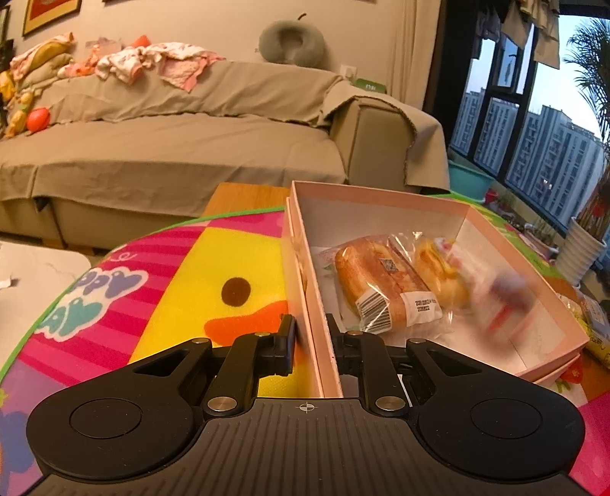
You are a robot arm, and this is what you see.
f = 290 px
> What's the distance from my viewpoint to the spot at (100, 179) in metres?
0.722
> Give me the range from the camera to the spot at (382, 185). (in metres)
0.790
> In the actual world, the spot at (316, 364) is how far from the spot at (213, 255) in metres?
0.170
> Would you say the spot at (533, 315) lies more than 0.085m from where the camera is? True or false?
True
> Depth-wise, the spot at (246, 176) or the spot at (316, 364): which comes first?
spot at (316, 364)
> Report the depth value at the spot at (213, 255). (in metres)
0.240
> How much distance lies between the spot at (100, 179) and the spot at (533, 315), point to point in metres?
1.048
